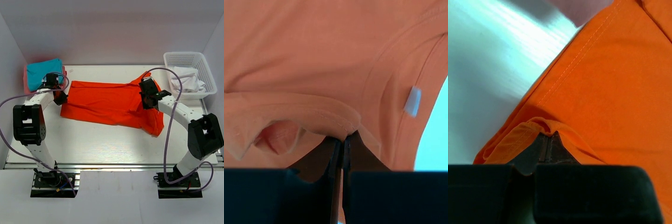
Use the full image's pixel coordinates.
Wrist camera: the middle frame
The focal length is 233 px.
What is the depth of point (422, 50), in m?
0.195
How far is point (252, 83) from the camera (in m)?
0.186
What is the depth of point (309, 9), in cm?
18.6
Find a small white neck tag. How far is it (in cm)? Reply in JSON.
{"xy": [413, 101], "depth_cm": 20.1}
